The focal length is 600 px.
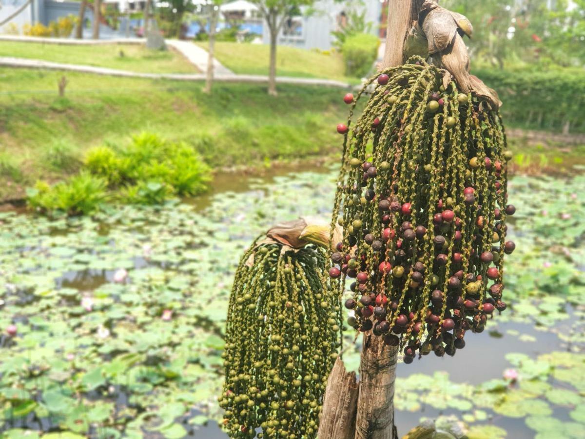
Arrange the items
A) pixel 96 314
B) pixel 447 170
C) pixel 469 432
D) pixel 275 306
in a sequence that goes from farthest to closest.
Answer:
1. pixel 96 314
2. pixel 469 432
3. pixel 275 306
4. pixel 447 170

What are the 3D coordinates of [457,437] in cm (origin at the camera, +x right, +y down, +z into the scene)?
(42, 55, 152)

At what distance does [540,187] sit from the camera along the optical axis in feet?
35.4

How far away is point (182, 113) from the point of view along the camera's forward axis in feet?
43.3

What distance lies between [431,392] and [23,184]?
7.05 m

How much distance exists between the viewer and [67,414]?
4148mm

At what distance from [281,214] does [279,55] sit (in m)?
14.3

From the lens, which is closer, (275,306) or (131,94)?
(275,306)

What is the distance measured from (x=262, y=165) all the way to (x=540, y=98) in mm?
8481

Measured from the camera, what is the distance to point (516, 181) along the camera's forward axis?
10695mm

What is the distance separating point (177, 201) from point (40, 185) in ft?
6.51

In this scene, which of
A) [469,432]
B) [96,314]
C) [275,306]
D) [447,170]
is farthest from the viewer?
[96,314]

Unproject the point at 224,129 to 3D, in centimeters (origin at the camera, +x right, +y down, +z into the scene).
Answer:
(-143, -191, 1265)

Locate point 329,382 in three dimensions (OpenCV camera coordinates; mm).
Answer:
(88, 385, 1419)

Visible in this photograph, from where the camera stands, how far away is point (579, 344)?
5434mm

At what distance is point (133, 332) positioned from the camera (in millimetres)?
5188

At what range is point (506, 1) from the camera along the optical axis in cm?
2075

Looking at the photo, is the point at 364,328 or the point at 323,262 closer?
the point at 364,328

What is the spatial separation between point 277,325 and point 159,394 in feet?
10.8

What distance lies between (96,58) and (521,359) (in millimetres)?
15163

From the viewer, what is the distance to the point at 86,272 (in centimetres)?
659

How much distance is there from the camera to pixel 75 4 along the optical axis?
90.2ft
